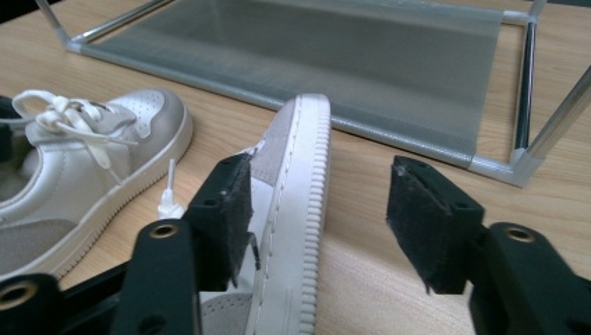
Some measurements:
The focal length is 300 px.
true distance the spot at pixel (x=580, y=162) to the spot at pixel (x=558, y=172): 2 cm.
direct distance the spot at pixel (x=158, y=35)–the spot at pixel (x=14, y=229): 29 cm.
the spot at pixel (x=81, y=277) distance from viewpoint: 17 cm.
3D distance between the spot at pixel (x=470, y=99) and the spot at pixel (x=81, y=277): 31 cm.
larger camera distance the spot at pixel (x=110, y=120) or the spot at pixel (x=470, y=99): The spot at pixel (x=470, y=99).
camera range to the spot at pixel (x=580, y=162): 21 cm.
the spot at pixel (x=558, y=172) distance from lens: 20 cm.
